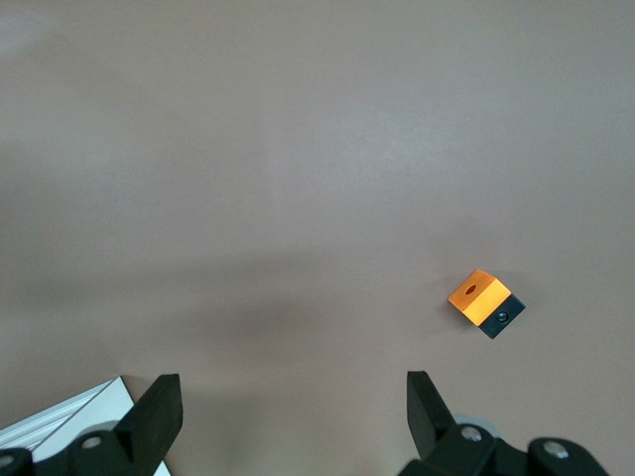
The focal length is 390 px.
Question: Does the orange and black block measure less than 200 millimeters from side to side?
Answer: yes

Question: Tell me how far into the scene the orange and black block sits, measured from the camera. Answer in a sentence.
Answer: The orange and black block lies at roughly 568 millimeters from the camera.

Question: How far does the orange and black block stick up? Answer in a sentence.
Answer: As it sits, the orange and black block is 75 millimeters tall.

